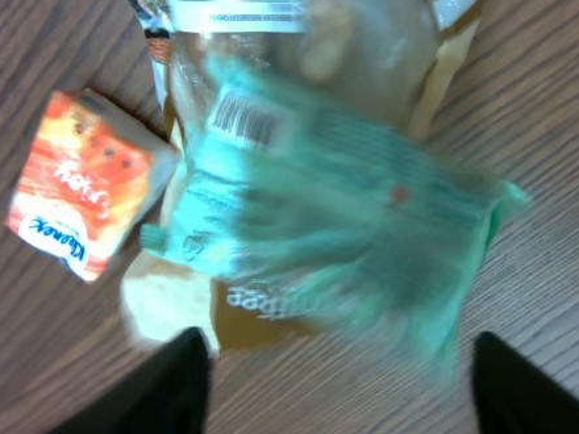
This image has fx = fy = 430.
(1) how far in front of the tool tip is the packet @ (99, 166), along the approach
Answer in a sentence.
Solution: Moving straight along its axis, the tool tip reaches the level of the packet @ (99, 166) after 9.9 cm.
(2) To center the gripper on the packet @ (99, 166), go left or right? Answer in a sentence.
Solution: With respect to the fingers, the packet @ (99, 166) is located on the left.
